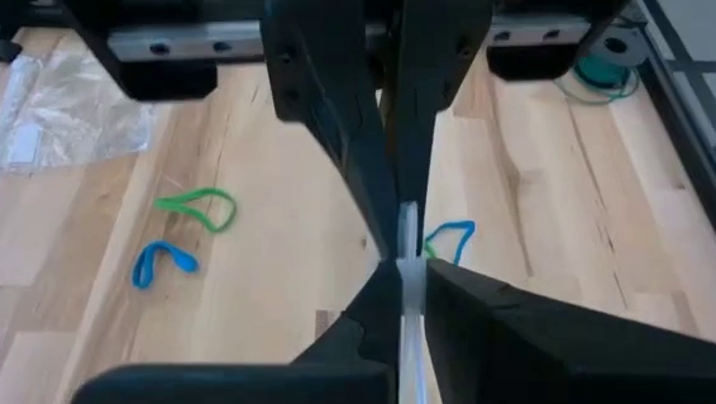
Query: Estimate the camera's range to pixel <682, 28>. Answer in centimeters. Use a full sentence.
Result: The z-distance from the camera to pixel <682, 28> is 165.0 cm.
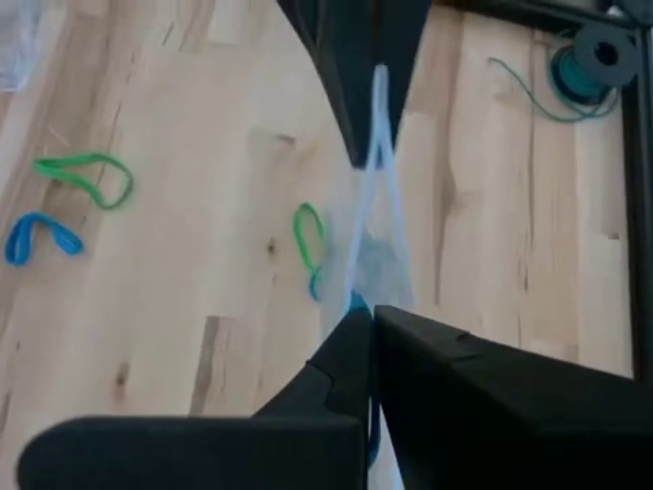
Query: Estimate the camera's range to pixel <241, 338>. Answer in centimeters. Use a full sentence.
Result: The z-distance from the camera to pixel <241, 338> is 32.7 cm.
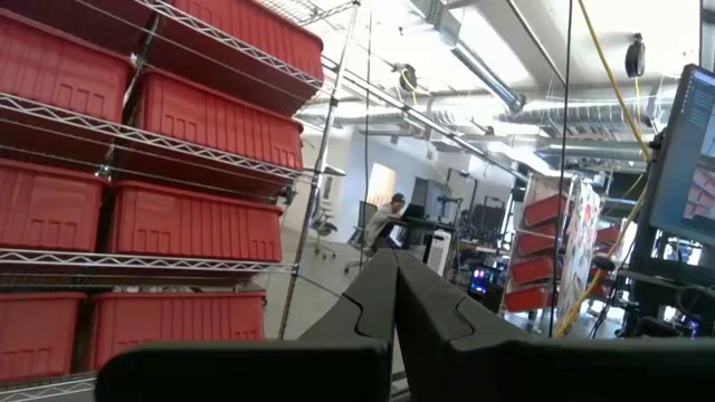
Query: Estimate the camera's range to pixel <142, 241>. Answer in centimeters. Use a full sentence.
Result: The z-distance from the camera to pixel <142, 241> is 99.4 cm.
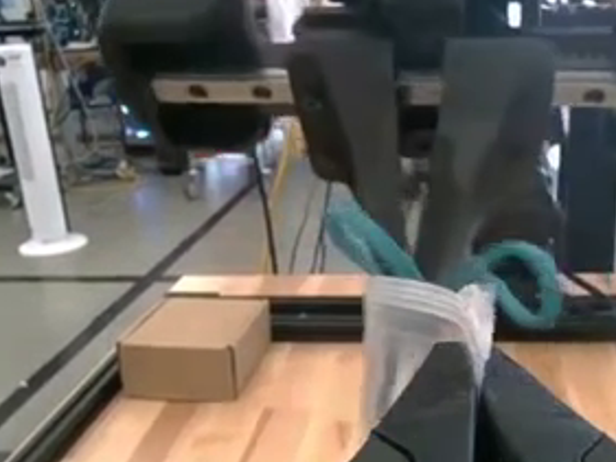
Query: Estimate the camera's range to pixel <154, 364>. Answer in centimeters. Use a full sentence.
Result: The z-distance from the camera to pixel <154, 364> is 62.9 cm.
